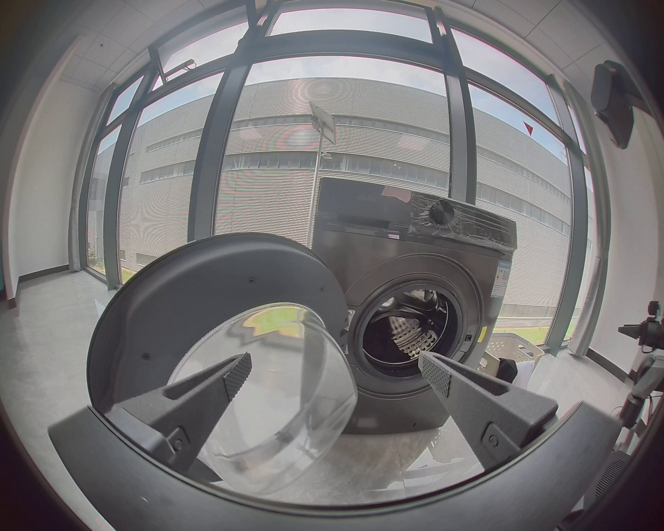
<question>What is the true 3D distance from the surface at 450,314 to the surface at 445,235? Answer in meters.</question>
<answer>Around 0.229 meters, point to point.</answer>
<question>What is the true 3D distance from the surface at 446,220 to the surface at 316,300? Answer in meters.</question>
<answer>Around 0.345 meters, point to point.</answer>
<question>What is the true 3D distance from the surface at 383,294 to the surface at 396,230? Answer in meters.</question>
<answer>Around 0.150 meters, point to point.</answer>
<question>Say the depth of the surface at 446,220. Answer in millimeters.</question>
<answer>It's roughly 368 millimeters from the lens.</answer>
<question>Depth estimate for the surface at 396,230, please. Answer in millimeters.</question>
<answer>Around 377 millimeters.</answer>
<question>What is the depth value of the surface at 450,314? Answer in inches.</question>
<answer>Depth: 17.4 inches.</answer>
